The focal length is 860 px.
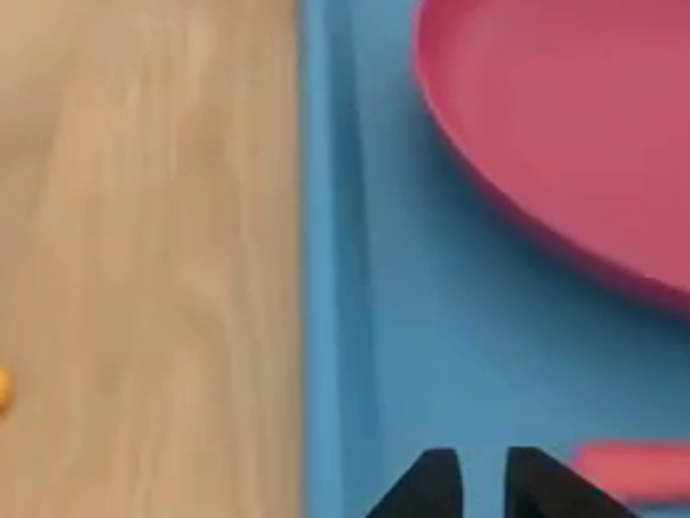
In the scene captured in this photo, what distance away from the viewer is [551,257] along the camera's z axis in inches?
11.40

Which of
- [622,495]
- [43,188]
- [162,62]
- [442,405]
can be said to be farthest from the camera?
[162,62]

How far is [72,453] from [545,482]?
181 mm

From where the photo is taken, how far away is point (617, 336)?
267mm

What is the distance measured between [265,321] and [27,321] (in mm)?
74

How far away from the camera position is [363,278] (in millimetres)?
280

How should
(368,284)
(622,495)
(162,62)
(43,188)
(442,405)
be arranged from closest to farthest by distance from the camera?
(622,495)
(442,405)
(368,284)
(43,188)
(162,62)

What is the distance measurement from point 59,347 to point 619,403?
0.170 m

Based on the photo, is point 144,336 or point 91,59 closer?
point 144,336

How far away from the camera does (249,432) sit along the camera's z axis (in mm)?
245

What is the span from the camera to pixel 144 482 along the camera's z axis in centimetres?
23.4

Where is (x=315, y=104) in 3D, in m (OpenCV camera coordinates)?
(-0.010, -0.054, 0.312)

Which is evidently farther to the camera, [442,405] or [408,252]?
[408,252]

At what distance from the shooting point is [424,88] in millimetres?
295

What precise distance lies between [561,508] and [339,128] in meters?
0.247

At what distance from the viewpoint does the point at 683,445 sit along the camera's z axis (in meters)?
0.235

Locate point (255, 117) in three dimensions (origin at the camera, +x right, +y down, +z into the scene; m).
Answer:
(-0.034, -0.054, 0.341)

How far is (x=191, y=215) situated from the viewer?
305mm

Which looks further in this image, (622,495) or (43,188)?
(43,188)

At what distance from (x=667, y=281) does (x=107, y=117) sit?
217 mm

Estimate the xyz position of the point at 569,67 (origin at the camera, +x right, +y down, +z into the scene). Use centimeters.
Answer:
(9.2, -7.8, 35.5)

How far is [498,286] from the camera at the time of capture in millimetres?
281

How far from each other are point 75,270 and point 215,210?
5.2cm
